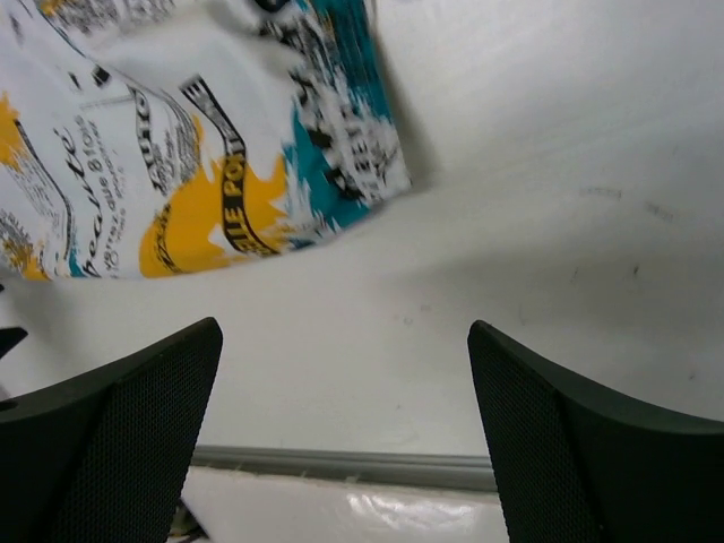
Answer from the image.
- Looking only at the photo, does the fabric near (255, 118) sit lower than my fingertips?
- no
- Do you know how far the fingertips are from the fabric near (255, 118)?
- roughly 10.3 cm
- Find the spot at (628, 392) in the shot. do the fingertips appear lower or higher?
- higher
